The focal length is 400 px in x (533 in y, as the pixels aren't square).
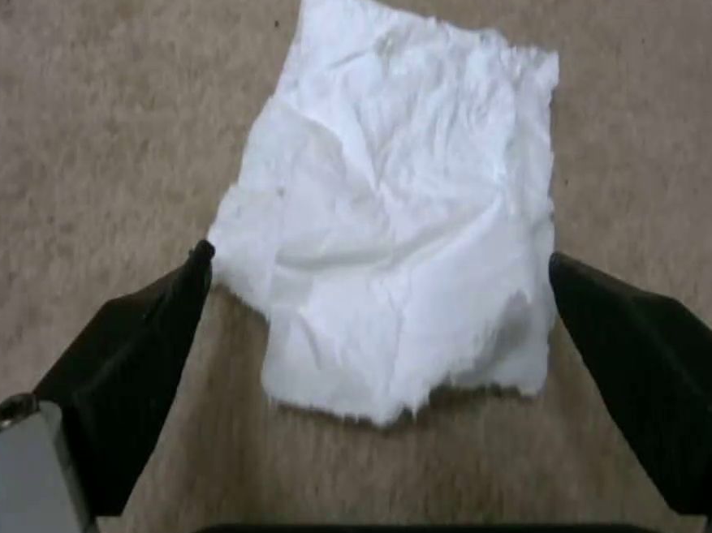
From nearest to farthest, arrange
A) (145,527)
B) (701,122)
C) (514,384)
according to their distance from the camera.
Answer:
(145,527) → (514,384) → (701,122)

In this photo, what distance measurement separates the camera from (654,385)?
0.266 ft

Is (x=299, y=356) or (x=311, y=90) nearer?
(x=299, y=356)

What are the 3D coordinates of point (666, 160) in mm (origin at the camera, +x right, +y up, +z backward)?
(137, 35, -174)

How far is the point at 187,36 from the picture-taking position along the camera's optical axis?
174mm

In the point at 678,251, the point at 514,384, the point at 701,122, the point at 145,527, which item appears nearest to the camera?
the point at 145,527

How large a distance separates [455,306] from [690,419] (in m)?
0.057

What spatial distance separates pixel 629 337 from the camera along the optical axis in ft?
0.288

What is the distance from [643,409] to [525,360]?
0.042 meters

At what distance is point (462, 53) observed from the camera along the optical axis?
0.150 meters

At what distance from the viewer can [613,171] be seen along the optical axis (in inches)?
6.62

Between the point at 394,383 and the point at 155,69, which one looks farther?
the point at 155,69

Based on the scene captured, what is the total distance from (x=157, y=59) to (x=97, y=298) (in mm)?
85

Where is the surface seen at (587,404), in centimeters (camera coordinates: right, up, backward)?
(7.8, -3.5, -13.3)

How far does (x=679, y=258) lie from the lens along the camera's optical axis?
0.507ft

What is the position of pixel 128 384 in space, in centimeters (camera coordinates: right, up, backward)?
(-4.5, -1.8, -7.6)

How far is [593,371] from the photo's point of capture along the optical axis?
10.2 centimetres

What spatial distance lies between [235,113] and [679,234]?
0.184 m

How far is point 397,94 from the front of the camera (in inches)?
5.57

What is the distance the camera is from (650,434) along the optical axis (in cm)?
8.3

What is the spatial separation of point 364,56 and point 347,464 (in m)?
0.106

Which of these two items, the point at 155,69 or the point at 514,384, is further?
the point at 155,69

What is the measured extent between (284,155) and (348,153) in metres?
0.022
